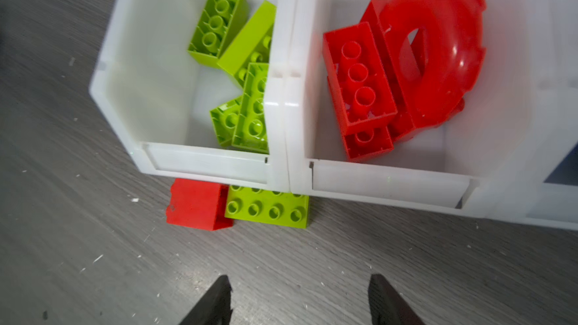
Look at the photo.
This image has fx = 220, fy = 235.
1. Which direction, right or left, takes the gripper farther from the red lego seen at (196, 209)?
Right.
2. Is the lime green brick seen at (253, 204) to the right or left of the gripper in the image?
Left.
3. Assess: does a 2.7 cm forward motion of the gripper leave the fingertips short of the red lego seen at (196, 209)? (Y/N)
Y.
